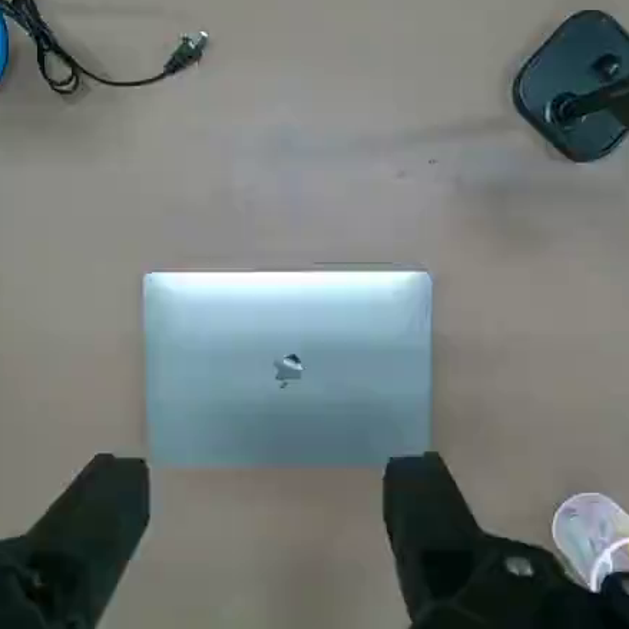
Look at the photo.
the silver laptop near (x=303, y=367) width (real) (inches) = 8.3
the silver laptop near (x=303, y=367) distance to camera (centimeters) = 59.2
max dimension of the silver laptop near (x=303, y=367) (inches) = 12.0
